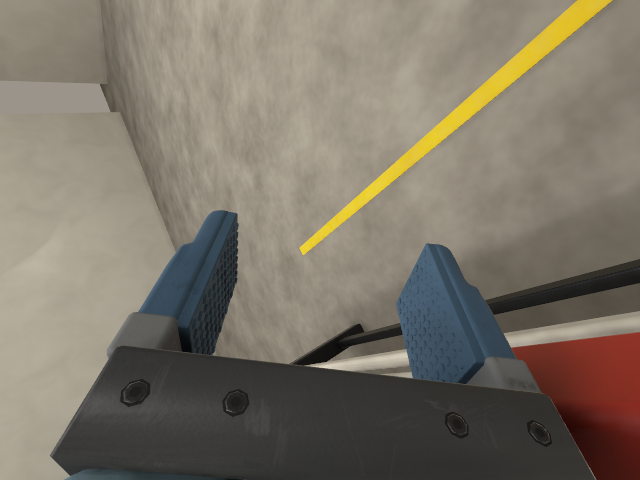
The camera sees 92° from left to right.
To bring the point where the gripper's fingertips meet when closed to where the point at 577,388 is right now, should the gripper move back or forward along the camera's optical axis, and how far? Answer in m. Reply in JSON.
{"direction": "back", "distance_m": 0.043}

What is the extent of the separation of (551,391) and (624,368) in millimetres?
20

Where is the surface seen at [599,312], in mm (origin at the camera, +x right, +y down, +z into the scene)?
(702, 182, 770)

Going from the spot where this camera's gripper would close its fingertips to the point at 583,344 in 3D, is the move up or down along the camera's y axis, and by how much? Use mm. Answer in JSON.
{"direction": "down", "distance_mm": 27}

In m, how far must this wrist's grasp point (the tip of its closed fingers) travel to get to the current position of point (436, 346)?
0.053

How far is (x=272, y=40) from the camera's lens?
147.1cm

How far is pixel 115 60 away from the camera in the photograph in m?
4.056

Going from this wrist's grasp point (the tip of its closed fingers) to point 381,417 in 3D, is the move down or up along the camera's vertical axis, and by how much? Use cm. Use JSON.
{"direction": "down", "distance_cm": 2.4}

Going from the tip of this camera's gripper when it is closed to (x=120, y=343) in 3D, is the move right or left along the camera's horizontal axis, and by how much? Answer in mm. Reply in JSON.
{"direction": "left", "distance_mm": 46}

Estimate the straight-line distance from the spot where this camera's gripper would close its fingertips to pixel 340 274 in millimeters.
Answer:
1426

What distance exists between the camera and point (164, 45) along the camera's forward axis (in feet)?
8.417

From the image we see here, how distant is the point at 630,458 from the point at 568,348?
0.142ft

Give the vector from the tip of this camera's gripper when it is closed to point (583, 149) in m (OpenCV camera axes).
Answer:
(0.609, -0.220, 0.581)

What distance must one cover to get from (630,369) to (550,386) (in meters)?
0.020

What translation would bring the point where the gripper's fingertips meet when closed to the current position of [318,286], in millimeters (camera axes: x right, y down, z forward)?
(-11, 252, 1598)

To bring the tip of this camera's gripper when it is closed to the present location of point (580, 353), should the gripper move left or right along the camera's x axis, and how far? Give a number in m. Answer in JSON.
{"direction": "right", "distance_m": 0.086}

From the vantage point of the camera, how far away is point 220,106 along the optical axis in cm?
207.2

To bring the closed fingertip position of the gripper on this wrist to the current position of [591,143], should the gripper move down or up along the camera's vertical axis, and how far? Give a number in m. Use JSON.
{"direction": "up", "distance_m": 0.230}

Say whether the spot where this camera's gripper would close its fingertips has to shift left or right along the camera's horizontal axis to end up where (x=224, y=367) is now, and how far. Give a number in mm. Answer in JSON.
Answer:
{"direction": "left", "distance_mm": 22}

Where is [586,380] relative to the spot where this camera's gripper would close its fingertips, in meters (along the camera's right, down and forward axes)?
(0.076, 0.031, -0.041)
